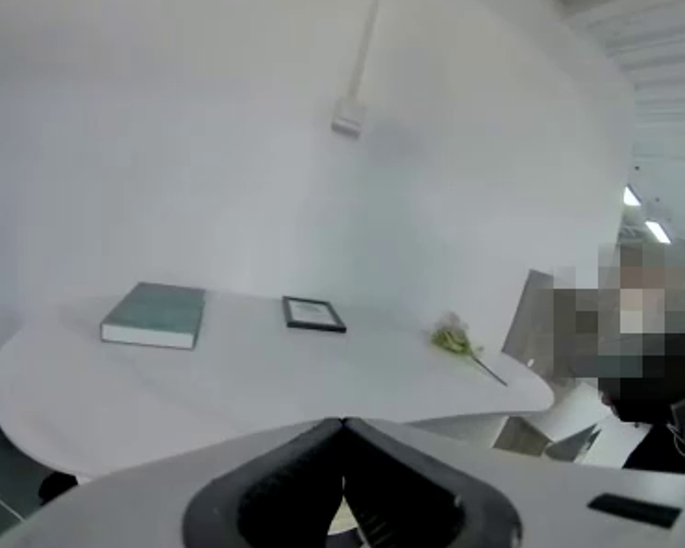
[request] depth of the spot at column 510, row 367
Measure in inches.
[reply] 28.4 in
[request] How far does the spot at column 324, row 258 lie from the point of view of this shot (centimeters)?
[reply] 86.7 cm
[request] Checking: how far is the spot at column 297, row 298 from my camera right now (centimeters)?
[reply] 86.6 cm
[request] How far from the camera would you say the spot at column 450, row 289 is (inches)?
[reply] 41.6 in
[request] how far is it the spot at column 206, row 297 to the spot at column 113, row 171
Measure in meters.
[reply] 0.444 m
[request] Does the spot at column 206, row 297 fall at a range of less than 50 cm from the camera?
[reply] No
